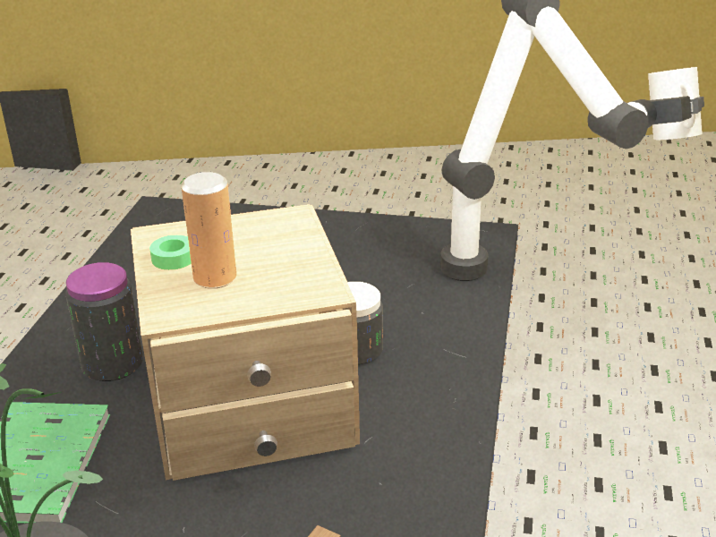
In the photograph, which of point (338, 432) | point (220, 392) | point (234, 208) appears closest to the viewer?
point (220, 392)

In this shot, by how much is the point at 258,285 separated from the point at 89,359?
32.9cm

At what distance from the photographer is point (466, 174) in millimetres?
1462

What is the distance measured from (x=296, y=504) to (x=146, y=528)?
178 millimetres

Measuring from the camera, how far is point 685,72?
1610mm

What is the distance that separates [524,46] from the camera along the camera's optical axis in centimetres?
140.9

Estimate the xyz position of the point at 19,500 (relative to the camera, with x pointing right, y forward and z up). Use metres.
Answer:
(-0.403, 1.139, -0.276)

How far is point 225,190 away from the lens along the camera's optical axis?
110.1 centimetres

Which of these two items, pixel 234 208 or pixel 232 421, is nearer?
pixel 232 421

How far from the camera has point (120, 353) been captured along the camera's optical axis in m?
1.337

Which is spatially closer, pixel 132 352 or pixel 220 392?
pixel 220 392

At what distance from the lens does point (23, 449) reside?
1.215 meters

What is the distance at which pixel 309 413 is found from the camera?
1.176 m

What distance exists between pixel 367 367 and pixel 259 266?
268 mm

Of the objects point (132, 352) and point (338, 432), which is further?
point (132, 352)

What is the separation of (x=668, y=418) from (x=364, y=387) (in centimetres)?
152.3

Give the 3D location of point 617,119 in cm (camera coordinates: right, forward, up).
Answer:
(36.7, 135.5, 21.1)

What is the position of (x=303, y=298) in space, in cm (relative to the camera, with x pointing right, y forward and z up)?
(-6.4, 113.2, -3.5)

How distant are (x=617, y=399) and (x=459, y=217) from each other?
1.343 m

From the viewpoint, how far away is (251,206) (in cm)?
180.8

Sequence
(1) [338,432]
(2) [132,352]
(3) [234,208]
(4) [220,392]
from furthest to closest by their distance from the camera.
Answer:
(3) [234,208] > (2) [132,352] > (1) [338,432] > (4) [220,392]

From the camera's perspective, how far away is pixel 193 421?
113.8 centimetres

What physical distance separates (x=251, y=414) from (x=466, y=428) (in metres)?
0.294
